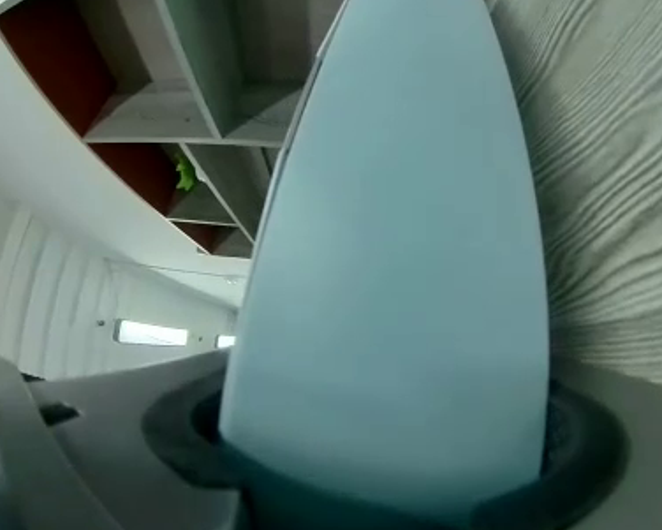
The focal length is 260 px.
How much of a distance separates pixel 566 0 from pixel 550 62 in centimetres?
3.1

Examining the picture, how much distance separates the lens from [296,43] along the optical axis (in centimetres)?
29.7

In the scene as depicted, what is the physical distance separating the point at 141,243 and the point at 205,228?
3.332 feet

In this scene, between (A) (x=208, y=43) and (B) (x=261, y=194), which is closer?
(A) (x=208, y=43)

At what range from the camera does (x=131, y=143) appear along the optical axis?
46.7 cm

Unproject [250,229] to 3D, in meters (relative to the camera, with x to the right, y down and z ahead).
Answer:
(-0.214, -0.089, 0.704)

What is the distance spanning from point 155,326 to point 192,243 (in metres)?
1.671

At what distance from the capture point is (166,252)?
164.2cm

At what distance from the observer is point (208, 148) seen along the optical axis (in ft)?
1.366

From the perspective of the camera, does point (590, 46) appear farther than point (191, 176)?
No

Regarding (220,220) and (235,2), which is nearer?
(235,2)

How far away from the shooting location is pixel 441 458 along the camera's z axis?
0.061 m

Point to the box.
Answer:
[405, 256]

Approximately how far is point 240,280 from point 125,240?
0.924 meters

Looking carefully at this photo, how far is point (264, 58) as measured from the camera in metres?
0.326

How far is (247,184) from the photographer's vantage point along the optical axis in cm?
62.0

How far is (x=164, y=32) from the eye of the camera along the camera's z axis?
0.931 feet

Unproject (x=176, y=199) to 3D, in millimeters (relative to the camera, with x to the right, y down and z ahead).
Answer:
(-412, -158, 659)
